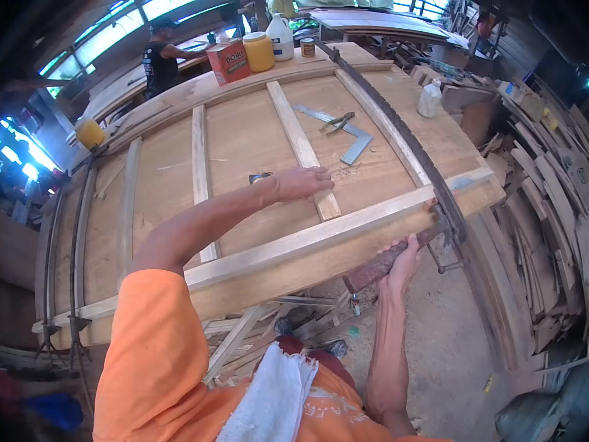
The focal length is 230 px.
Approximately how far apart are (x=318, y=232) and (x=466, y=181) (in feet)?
1.574

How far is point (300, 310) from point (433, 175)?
122.5 cm

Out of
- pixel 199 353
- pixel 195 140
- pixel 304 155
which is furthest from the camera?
pixel 195 140

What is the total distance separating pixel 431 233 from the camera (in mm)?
456

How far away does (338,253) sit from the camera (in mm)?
512

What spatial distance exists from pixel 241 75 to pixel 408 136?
0.910 metres

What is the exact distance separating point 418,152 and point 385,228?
0.809ft

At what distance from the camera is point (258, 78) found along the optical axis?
2.635 feet

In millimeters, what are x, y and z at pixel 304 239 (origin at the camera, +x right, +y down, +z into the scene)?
(22, 40, 482)

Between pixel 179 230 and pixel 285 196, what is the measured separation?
9.67 inches

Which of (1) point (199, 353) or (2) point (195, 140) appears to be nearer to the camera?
(1) point (199, 353)

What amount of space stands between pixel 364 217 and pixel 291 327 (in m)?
1.174

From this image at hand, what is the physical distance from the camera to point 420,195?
51.3 centimetres

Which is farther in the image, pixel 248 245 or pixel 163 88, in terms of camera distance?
pixel 163 88

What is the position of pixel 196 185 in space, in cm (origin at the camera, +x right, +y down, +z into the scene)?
(-26.7, -9.8, 57.3)

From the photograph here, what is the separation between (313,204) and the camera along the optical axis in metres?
0.559

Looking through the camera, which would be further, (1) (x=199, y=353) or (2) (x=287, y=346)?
(2) (x=287, y=346)

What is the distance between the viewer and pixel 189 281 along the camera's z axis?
0.467 meters

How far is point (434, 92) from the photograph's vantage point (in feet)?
1.945

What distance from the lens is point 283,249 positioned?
479 millimetres

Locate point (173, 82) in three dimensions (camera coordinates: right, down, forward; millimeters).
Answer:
(-1245, -1450, 1768)

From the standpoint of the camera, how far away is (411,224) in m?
0.533

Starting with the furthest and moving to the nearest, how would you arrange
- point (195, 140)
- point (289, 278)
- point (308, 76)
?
point (308, 76)
point (195, 140)
point (289, 278)
